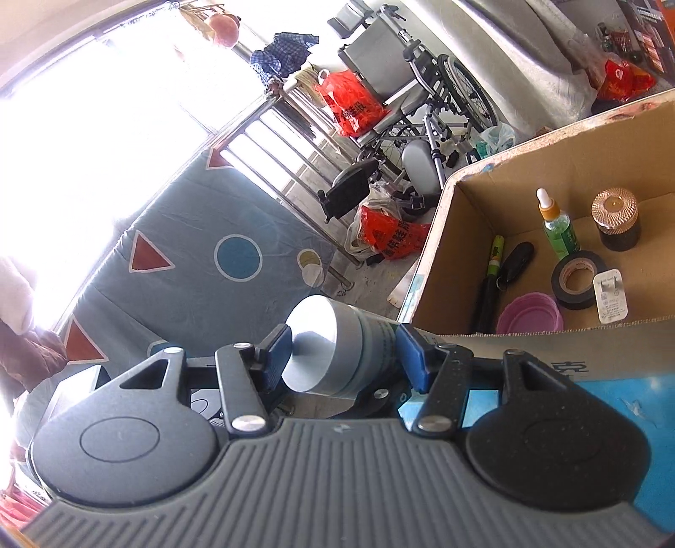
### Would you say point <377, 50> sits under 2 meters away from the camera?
yes

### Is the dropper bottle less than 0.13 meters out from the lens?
no

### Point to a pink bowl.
<530, 314>

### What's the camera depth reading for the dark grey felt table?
no dark grey felt table in this image

